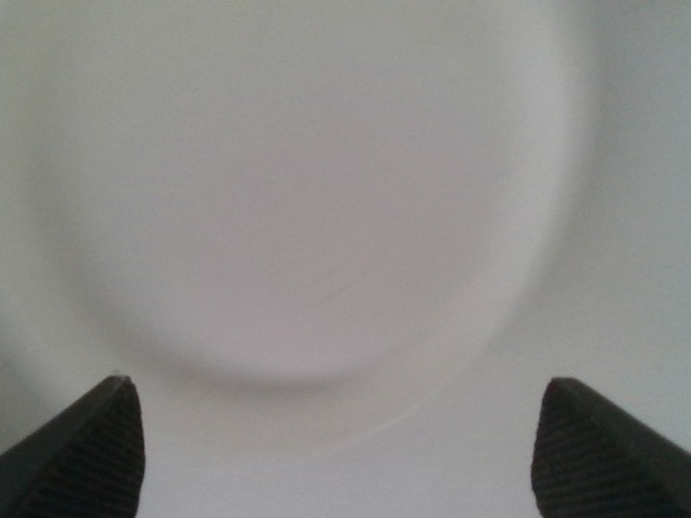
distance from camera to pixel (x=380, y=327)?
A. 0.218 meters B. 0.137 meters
A
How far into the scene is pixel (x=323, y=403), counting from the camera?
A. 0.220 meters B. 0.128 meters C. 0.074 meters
A
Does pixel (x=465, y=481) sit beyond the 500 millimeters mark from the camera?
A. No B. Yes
A
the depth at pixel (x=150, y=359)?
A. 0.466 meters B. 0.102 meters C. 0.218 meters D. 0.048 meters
C
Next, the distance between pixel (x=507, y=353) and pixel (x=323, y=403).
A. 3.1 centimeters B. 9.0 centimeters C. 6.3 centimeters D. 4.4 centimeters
C
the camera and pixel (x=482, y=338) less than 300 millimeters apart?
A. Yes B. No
A
